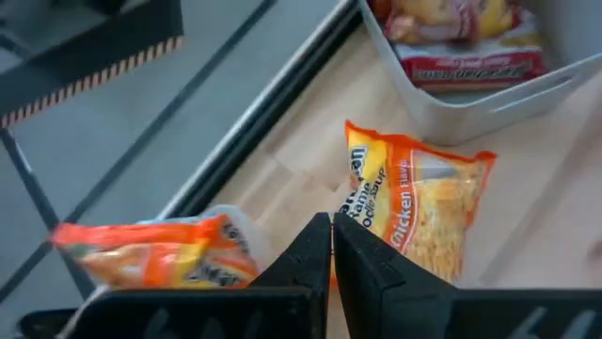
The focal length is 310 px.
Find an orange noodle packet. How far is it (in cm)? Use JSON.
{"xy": [417, 183], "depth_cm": 23.2}
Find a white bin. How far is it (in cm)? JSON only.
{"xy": [456, 117], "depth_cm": 21.0}
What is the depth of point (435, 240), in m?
0.220
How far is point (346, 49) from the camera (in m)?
0.329
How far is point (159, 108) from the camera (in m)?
1.603
